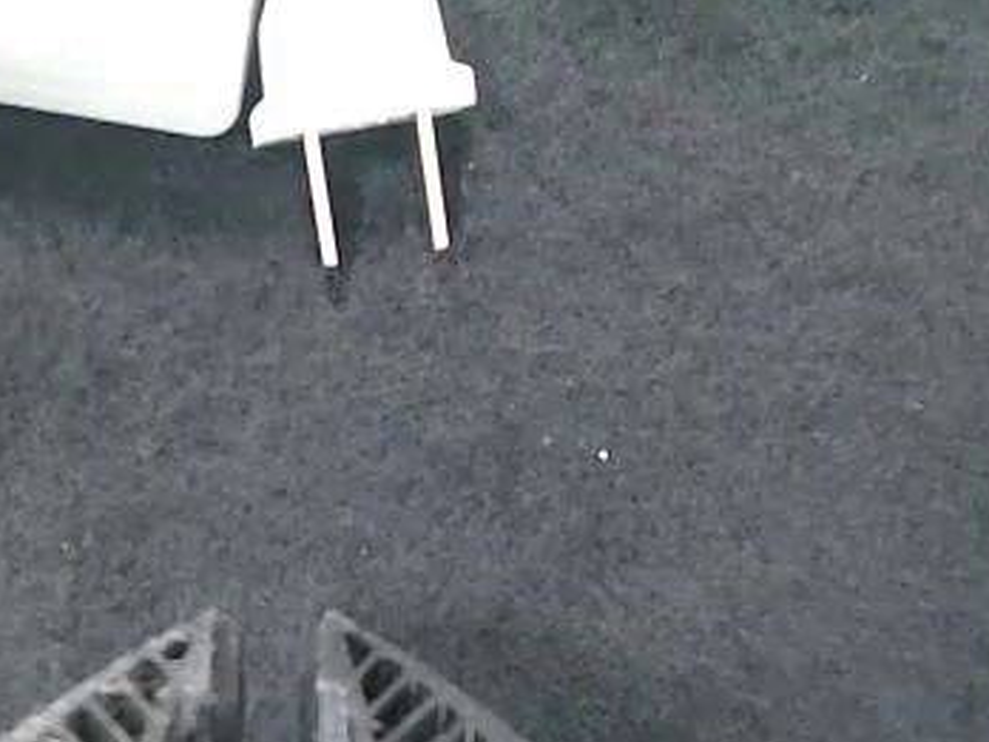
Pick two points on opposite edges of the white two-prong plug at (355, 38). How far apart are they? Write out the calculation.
True size ≈ 2.0 cm
Edge pixels: (260, 32), (447, 45)
Size in pixels = √((447 - 260)² + (45 - 32)²) = 187 px
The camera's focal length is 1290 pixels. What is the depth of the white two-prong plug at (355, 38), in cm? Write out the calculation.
Distance = focal length · true size / size in pixels = 1290 · 2.0 / 187 = 13.8 cm
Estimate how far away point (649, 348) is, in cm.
14.7
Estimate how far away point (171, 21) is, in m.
0.13
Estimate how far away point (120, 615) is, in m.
0.14
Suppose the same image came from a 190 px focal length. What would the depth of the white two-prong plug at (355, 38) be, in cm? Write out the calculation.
Distance = focal length · true size / size in pixels = 190 · 2.0 / 187 = 2.0 cm
